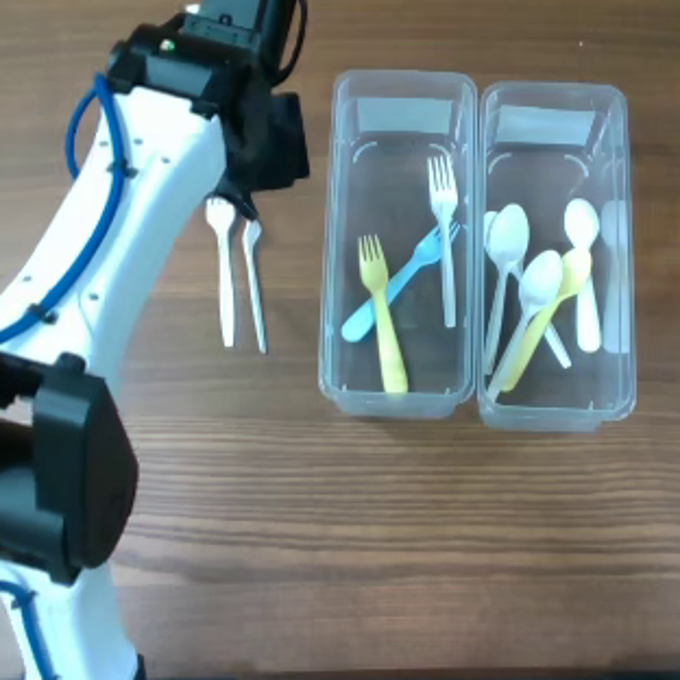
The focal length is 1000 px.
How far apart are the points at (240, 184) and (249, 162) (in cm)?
5.4
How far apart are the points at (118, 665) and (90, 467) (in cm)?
26.0
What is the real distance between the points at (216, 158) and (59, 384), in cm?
18.0
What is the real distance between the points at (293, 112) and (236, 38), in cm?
12.8
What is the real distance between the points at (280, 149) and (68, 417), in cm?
35.6
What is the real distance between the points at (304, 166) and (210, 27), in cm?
14.8
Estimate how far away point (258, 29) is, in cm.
63.7
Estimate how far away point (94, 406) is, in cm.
44.9
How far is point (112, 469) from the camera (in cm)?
49.5
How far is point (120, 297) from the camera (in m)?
0.501
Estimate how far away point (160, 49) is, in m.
0.565
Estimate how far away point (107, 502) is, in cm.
50.1
